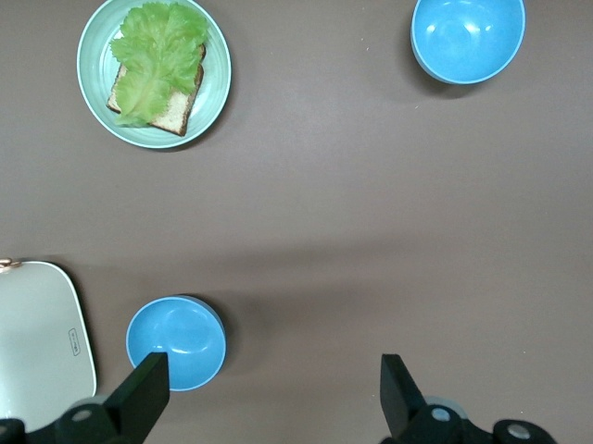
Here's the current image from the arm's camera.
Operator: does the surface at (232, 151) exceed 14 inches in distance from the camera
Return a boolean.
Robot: true
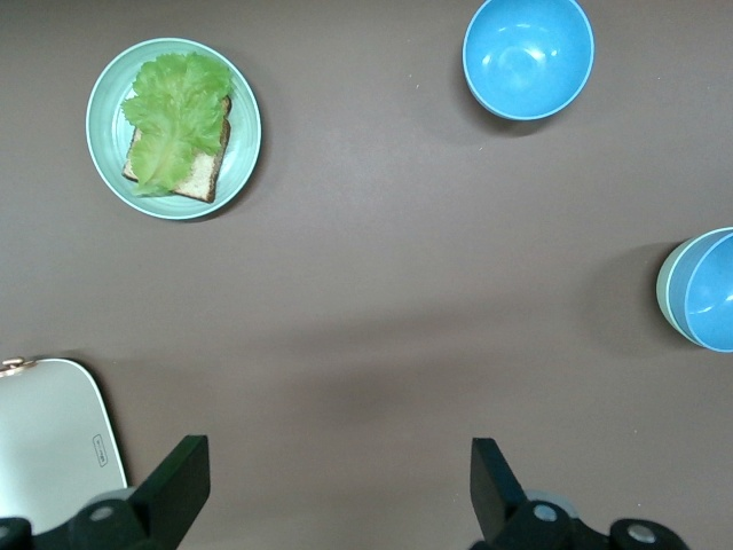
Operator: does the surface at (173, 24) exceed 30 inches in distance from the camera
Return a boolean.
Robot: false
